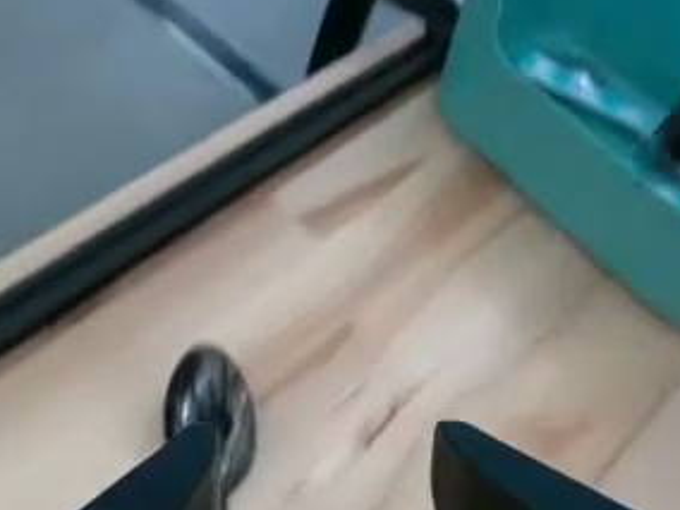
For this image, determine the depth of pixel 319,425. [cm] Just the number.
37.8
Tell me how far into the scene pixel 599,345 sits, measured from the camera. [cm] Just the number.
45.8
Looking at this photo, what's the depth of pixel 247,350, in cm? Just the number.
39.2
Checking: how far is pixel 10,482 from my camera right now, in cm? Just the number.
31.9
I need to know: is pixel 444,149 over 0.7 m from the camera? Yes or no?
no
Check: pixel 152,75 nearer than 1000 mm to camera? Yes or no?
no
